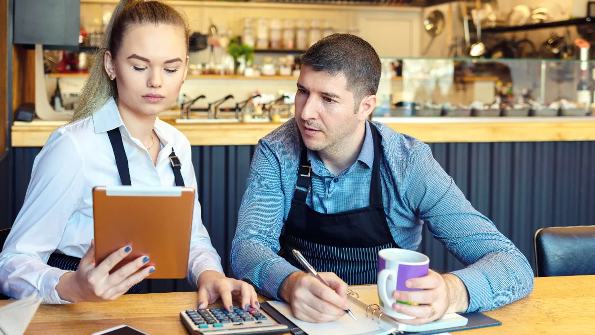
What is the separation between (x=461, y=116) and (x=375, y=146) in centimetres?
192

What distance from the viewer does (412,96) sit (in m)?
3.46

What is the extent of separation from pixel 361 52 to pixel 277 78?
4709mm

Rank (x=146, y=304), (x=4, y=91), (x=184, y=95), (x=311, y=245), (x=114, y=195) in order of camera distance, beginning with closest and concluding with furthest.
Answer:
(x=114, y=195), (x=146, y=304), (x=311, y=245), (x=4, y=91), (x=184, y=95)

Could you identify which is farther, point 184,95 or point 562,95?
point 184,95

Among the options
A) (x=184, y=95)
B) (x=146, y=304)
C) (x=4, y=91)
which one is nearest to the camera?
(x=146, y=304)

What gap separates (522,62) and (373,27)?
148 inches

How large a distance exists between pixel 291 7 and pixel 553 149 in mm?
3951

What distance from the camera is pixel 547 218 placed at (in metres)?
3.44

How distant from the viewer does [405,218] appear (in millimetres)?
1700

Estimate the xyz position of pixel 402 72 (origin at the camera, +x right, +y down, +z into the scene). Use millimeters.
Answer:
(592, -533, 3438)

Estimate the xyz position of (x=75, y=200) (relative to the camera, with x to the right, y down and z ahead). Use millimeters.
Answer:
(-521, 77, 1436)

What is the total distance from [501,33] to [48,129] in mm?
4842

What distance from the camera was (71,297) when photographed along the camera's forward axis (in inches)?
46.5

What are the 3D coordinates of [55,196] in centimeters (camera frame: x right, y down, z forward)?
(-56, 7, 140)

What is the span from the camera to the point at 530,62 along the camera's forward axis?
3.51 m

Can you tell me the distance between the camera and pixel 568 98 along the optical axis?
3.55m

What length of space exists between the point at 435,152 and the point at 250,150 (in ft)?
3.23

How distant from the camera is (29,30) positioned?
2854 mm

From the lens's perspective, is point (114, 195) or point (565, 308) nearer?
point (114, 195)

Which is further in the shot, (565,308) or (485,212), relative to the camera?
(485,212)

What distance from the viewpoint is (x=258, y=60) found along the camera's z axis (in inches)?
262

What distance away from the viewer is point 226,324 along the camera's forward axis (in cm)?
108
